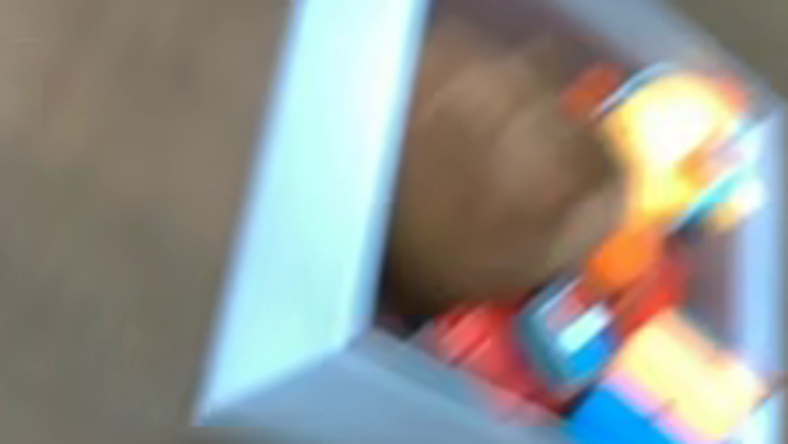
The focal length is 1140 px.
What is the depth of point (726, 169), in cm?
43.5
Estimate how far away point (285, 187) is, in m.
0.392
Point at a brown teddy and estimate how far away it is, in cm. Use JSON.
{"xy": [513, 187], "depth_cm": 37.8}
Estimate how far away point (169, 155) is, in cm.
39.1
